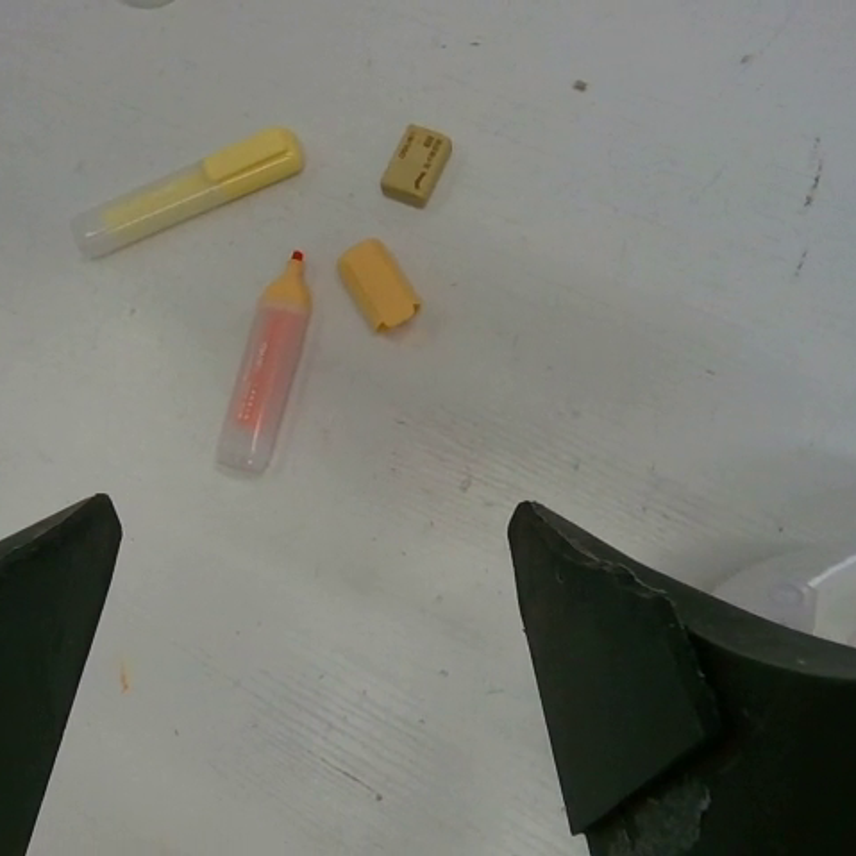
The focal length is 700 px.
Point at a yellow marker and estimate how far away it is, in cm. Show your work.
Position in the image: (263, 159)
Edge pixels: (75, 238), (299, 144)
Size in the image = √((299 − 75)² + (238 − 144)²) = 243 px
Actual size ≈ 12.1 cm
Distance = focal length × actual size ÷ size in the image = 700 × 12.1 ÷ 243 = 34.9 cm
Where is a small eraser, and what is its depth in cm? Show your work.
Position in the image: (422, 152)
Edge pixels: (398, 201), (433, 131)
Size in the image = √((433 − 398)² + (201 − 131)²) = 78 px
Actual size ≈ 3.6 cm
Distance = focal length × actual size ÷ size in the image = 700 × 3.6 ÷ 78 = 32.3 cm
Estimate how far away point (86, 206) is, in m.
0.359
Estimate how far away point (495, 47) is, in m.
0.337
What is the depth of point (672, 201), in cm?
30.9
